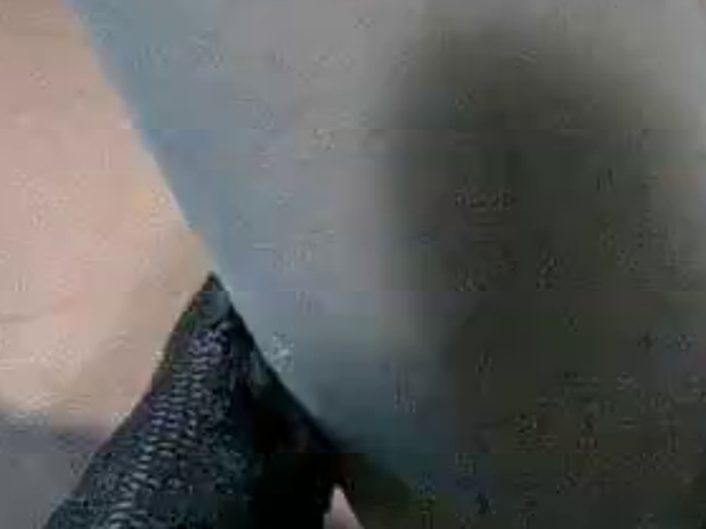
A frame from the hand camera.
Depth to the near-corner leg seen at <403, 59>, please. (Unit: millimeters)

Approx. 57 mm

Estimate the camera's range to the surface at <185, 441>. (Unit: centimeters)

Approx. 7.7 cm

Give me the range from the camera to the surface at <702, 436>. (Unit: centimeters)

Approx. 7.9 cm

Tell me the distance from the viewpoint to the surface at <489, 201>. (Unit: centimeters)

Approx. 6.3 cm

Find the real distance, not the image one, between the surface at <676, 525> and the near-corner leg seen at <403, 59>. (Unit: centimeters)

Approx. 4.9 cm

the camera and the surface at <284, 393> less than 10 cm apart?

Yes

